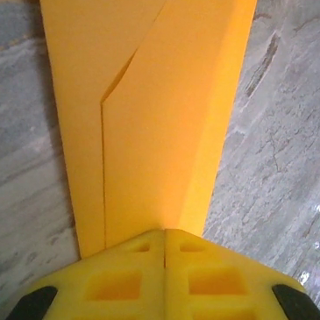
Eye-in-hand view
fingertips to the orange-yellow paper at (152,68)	52 mm.
